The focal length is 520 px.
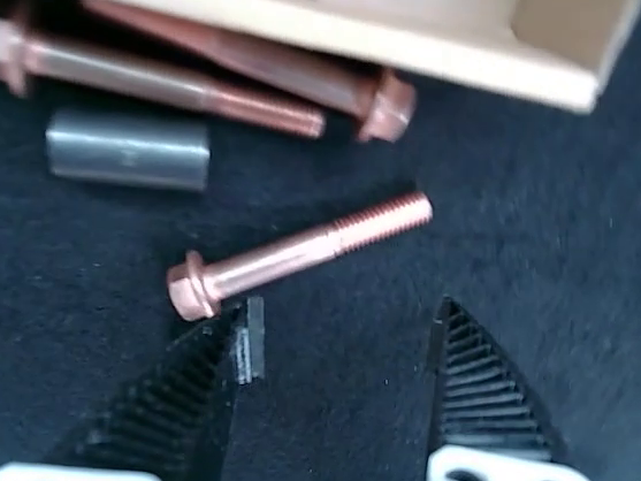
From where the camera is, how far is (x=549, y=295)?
0.14m

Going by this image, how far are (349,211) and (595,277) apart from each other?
7.0cm

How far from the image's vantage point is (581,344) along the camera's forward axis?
15.2 cm

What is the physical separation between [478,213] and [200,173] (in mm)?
70

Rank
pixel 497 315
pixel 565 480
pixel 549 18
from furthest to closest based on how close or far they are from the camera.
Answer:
1. pixel 497 315
2. pixel 549 18
3. pixel 565 480

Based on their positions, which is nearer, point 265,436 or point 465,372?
point 465,372

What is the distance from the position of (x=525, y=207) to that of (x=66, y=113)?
11.0 cm

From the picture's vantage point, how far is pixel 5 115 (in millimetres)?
117

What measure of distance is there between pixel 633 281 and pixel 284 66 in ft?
0.36

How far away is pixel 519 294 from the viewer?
0.14m

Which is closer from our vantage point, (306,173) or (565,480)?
(565,480)

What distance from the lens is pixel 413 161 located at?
0.13 meters

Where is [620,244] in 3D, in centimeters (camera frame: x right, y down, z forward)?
(7.8, 0.1, 14.0)

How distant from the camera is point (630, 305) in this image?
14.8cm

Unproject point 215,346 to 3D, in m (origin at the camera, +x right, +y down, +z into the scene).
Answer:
(-0.022, 0.023, 0.110)

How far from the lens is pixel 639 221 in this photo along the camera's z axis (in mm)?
137

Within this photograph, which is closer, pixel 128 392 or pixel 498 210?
pixel 128 392

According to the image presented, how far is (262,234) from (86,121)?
0.05m

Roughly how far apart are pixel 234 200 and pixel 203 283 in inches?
0.86

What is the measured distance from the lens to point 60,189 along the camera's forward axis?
124 millimetres

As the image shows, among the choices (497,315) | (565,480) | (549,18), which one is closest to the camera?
(565,480)

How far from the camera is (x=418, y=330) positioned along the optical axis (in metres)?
0.15

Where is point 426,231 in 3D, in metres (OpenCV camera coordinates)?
(0.027, -0.002, 0.136)
